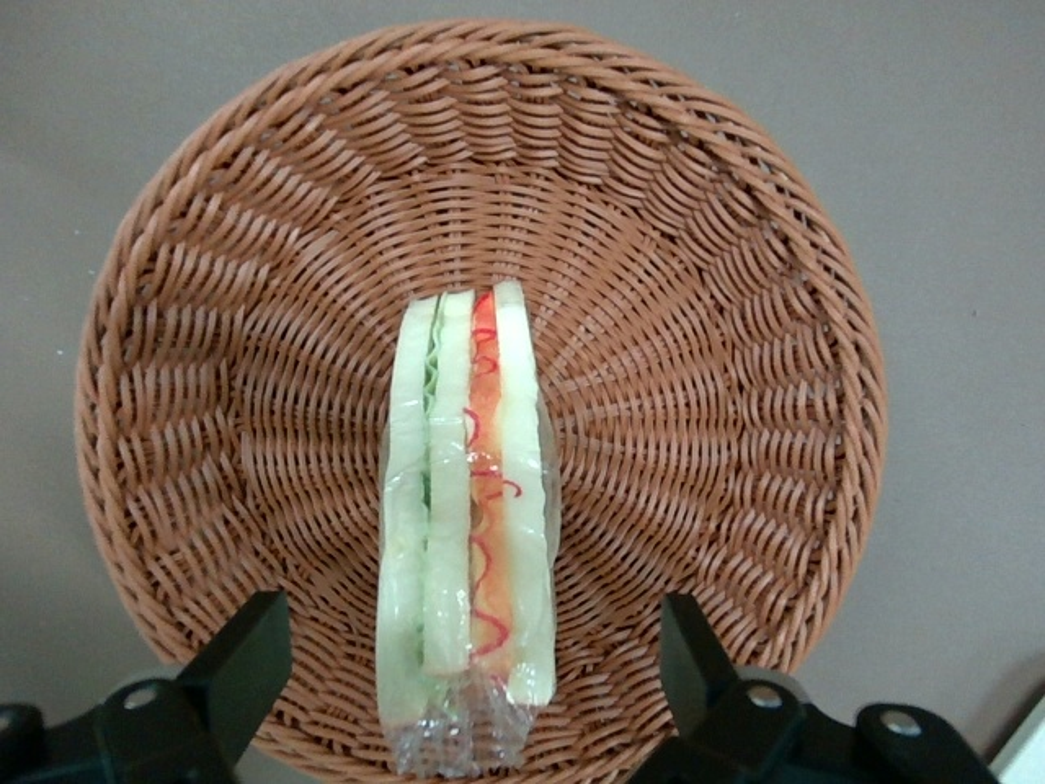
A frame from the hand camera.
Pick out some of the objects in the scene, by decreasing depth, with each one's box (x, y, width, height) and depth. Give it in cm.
brown wicker basket: [77, 21, 808, 761]; 26.2 cm
wrapped sandwich: [376, 281, 182, 495]; 16.9 cm

